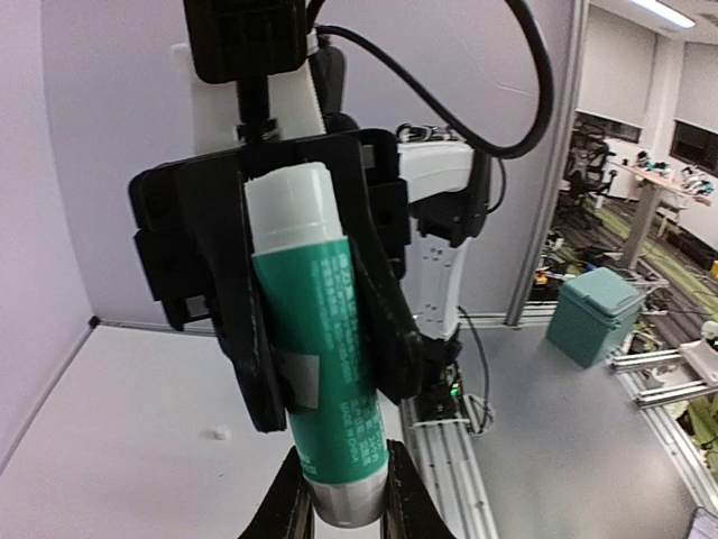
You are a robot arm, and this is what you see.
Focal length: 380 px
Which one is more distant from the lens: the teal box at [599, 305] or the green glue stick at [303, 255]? teal box
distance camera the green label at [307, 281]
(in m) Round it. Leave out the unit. 0.07
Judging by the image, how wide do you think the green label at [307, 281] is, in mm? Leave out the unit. 16
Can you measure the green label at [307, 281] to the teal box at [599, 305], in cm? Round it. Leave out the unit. 83
